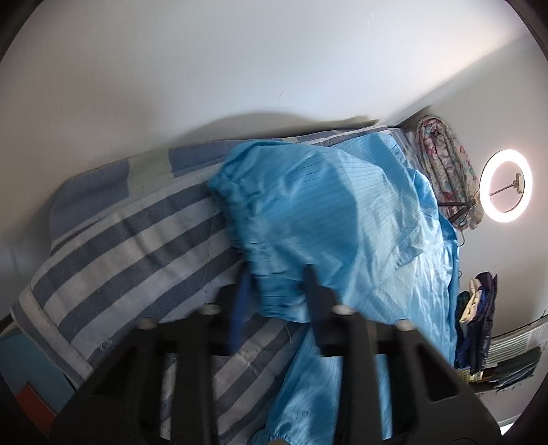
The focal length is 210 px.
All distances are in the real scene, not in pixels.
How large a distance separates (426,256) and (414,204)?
0.562 feet

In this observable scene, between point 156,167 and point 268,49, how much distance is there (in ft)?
0.349

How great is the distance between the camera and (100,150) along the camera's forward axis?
0.298 ft

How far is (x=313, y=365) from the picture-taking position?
4.87 inches

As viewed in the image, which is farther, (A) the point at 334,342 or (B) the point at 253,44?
(B) the point at 253,44

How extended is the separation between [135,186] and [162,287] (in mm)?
63

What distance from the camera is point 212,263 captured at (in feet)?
0.411

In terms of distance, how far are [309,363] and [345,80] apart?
0.283m

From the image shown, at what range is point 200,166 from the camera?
0.468 ft

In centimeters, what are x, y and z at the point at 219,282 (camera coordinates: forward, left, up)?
(12.4, 3.3, -3.9)

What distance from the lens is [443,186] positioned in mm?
1023

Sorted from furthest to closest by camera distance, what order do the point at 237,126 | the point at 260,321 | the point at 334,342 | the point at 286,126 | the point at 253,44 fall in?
the point at 286,126
the point at 237,126
the point at 260,321
the point at 253,44
the point at 334,342

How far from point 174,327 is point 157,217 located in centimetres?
6.9

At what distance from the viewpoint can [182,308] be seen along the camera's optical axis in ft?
0.341

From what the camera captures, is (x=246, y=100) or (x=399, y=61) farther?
(x=399, y=61)

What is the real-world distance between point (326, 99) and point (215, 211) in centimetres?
20.1

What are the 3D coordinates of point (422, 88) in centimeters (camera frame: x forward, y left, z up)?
(41.1, -43.0, 37.3)

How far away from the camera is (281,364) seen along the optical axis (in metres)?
0.125

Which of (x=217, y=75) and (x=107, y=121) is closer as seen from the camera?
(x=107, y=121)

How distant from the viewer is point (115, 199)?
101mm

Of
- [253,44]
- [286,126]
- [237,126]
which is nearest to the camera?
[253,44]

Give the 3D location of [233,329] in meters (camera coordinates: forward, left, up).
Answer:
(0.071, 0.015, -0.042)

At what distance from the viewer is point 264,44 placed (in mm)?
98
